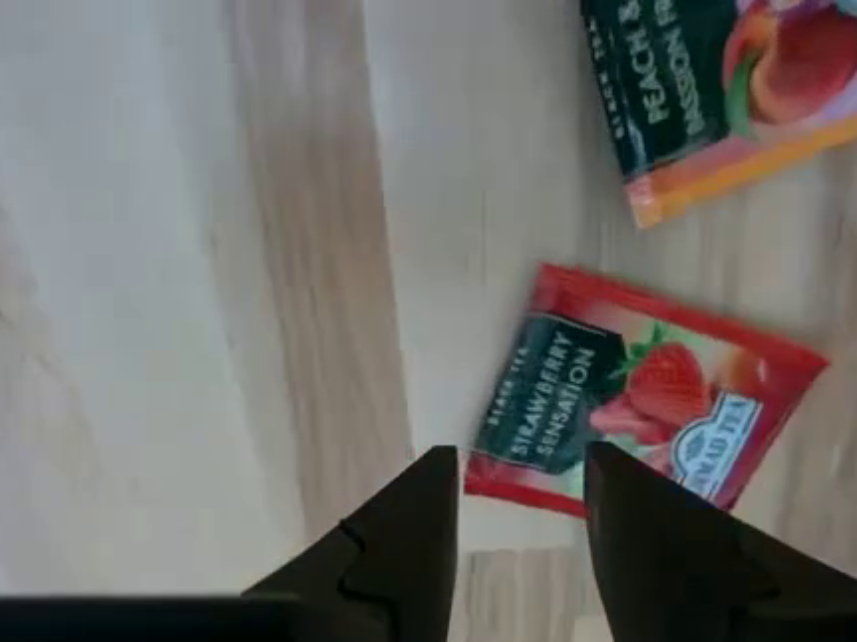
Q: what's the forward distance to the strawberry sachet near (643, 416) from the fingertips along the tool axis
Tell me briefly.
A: About 5.5 centimetres, forward only.
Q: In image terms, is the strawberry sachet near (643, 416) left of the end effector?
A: No.
